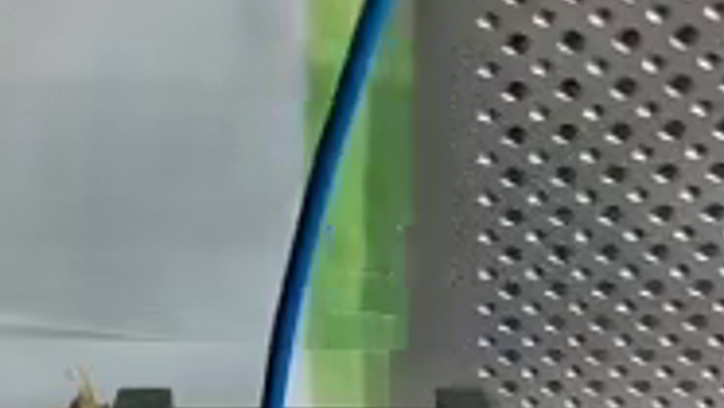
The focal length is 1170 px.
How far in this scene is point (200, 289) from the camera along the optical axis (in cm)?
53.4

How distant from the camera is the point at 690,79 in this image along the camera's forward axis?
17.97 inches

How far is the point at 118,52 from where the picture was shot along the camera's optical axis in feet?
1.521

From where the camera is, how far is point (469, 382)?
1.822ft

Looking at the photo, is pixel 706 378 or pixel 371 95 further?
pixel 706 378

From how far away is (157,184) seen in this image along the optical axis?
502 millimetres

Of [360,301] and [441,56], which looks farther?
[360,301]

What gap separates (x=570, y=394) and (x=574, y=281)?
2.74 inches

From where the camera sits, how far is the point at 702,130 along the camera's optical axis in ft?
1.536

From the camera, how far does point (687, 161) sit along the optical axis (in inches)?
18.76

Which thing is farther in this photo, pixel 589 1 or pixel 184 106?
pixel 184 106

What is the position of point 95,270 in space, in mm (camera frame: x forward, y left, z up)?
(537, 124, -31)

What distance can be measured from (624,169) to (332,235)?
0.123 meters

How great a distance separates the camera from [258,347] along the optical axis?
1.812 ft

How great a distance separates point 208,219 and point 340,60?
101 mm

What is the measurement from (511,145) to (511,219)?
0.039 m

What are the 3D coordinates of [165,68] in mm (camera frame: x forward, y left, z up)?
(466, 78, 54)

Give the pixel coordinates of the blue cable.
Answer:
(332, 141)
